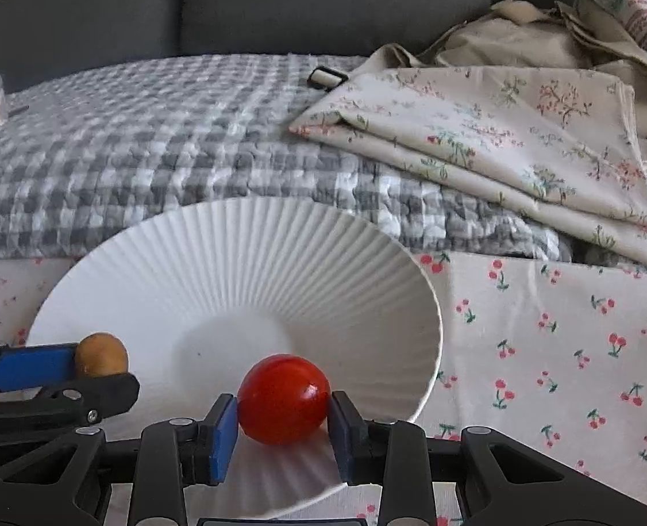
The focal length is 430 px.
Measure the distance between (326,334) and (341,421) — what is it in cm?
11.8

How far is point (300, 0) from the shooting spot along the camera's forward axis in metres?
0.63

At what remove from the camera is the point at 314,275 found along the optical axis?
0.841ft

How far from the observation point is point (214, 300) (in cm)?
25.6

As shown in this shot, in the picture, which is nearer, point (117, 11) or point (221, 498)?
point (221, 498)

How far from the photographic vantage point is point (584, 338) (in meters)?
0.23

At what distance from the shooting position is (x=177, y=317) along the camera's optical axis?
245mm

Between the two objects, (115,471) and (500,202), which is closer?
(115,471)

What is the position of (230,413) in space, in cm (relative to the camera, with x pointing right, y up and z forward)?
(-2.6, -4.2, 11.3)

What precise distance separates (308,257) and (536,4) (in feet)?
2.28

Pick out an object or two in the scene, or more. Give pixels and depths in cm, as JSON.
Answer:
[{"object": "cherry-print cloth", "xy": [569, 351], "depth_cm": 22.1}, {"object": "plate", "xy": [420, 282], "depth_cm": 22.1}, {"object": "red tomato", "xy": [284, 398], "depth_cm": 13.1}]

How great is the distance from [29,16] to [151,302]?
910 millimetres

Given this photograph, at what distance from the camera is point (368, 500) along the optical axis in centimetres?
16.8

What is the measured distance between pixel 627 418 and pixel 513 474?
0.566 feet

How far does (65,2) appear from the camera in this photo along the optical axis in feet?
2.18

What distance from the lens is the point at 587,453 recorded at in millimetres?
172

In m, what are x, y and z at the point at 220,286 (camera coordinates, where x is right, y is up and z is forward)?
(-0.064, -0.014, 0.261)

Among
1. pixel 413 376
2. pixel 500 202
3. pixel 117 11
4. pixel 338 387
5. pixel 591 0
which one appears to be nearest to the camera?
pixel 413 376
